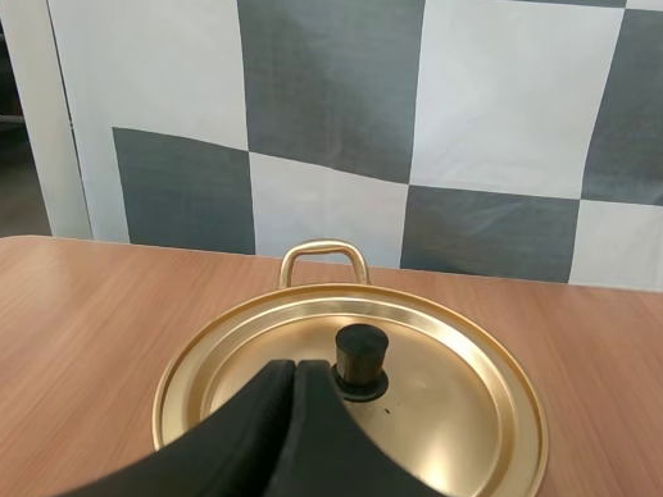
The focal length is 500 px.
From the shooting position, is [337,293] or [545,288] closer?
[337,293]

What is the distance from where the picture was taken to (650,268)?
0.444m

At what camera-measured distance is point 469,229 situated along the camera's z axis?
1.471 ft

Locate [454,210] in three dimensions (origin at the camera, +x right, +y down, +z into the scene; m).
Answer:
(0.111, -0.034, 0.445)

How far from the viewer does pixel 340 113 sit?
436mm

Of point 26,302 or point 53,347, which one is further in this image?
point 26,302

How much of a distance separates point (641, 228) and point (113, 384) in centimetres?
44.8

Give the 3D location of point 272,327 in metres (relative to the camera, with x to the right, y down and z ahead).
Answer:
(-0.032, 0.043, 0.275)

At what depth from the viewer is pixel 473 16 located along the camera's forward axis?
40.2cm

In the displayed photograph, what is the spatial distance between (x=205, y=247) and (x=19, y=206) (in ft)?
6.854

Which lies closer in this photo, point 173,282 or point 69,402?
point 69,402

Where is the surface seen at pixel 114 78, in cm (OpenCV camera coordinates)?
(-21.0, -16.5, 49.2)

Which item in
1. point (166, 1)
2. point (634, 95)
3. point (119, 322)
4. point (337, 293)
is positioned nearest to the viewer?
point (337, 293)

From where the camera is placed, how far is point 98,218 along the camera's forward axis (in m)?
0.576

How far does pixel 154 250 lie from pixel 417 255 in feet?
0.803

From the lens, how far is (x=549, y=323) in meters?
0.394

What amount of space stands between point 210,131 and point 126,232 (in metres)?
0.176

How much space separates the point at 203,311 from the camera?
1.277 feet

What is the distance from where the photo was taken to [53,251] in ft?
1.509

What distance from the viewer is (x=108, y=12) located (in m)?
0.462

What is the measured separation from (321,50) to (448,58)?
0.349 feet

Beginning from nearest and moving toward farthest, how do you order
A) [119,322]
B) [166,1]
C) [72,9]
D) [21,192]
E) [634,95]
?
[119,322] < [634,95] < [166,1] < [72,9] < [21,192]

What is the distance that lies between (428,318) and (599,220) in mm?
261
